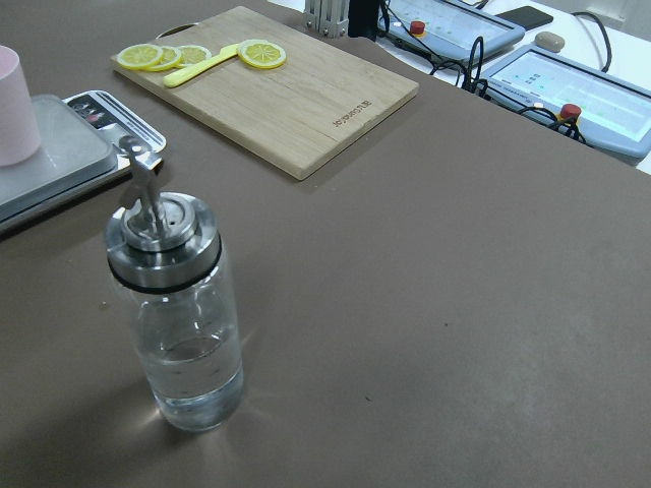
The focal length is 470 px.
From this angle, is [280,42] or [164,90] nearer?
[164,90]

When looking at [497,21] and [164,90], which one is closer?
[164,90]

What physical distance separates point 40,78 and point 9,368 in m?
0.412

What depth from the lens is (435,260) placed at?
17.20 inches

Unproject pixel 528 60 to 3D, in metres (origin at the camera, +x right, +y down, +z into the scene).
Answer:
(0.376, -0.340, 0.876)

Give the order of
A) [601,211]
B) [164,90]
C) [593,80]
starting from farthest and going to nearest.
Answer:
[593,80] → [164,90] → [601,211]

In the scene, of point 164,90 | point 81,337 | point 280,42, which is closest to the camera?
point 81,337

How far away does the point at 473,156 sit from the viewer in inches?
21.51

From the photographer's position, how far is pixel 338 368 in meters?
0.358

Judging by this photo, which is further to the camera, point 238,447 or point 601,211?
point 601,211

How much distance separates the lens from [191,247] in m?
0.213

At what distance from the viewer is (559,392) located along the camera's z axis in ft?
1.171

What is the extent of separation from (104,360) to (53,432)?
2.21 inches

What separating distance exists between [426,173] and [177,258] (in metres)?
0.368

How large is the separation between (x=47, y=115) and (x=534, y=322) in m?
0.511

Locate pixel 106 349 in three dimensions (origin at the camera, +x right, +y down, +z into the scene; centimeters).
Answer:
(-16.7, 8.1, 35.5)

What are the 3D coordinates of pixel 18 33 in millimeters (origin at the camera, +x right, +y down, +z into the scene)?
(-439, -299, 666)

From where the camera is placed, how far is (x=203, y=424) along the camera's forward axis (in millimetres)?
313

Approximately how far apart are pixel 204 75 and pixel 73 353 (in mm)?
380

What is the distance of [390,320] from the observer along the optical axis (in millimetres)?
389

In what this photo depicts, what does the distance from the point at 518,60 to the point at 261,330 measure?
2.500ft

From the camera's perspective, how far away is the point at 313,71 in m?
0.618

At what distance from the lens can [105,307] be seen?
0.379 m
